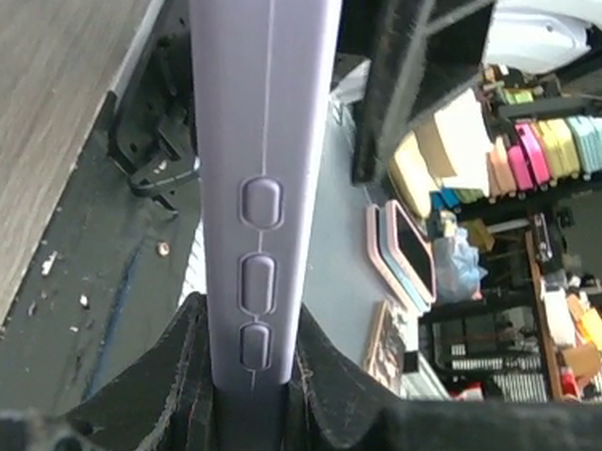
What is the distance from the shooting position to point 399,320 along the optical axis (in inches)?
31.17

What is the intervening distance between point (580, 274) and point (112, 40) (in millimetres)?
4534

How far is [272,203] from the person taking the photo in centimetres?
6.9

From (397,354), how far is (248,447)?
656 millimetres

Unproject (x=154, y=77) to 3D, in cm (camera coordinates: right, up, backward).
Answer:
(-9.8, 9.9, -41.6)

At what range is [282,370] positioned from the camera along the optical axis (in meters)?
0.10

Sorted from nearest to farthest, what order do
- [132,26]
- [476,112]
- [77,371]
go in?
[77,371], [132,26], [476,112]

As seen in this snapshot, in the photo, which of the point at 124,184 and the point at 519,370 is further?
the point at 519,370

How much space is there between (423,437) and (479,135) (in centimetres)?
122.2

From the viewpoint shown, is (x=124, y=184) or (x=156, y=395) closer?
(x=156, y=395)

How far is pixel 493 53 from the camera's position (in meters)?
0.45

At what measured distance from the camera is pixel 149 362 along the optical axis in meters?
0.10

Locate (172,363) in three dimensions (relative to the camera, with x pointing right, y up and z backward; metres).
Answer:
(-0.020, -0.021, -0.096)

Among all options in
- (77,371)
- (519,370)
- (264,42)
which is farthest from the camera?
(519,370)

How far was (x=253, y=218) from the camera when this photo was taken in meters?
0.07

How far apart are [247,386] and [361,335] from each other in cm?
59.1

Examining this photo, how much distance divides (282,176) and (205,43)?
0.65 inches

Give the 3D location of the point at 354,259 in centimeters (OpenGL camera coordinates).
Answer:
(5.9, -3.9, -71.6)

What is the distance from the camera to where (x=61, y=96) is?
345mm

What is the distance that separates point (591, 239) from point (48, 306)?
4.72 meters

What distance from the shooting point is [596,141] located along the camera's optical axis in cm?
448.2

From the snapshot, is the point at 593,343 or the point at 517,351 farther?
the point at 517,351

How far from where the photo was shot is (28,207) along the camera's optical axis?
304 mm
